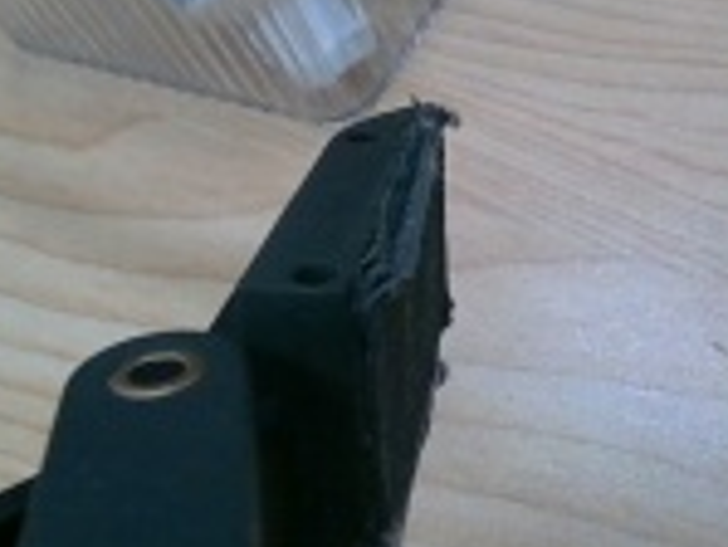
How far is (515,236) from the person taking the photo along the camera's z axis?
18.9 cm

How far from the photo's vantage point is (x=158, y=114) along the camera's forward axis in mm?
236

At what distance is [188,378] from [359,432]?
0.043 feet

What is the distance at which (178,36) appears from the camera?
8.55 inches

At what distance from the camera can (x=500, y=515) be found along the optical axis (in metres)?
0.164

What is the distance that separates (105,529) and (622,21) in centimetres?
17.1

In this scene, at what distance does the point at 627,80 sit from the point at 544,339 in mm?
57

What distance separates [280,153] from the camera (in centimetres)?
21.9

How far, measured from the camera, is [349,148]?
0.098 m

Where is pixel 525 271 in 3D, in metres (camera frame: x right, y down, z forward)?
(0.028, 0.000, 0.184)

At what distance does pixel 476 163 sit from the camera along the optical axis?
20.0 cm

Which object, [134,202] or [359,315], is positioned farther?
[134,202]

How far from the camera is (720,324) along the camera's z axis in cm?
16.6

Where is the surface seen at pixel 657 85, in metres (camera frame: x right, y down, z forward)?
(0.056, -0.036, 0.195)

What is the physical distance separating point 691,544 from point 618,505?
12mm

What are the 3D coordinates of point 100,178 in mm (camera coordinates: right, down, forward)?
(-53, -20, 232)

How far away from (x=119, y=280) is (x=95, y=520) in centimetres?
15.6

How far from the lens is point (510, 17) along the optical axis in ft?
0.715

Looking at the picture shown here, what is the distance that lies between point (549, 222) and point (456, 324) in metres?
0.025
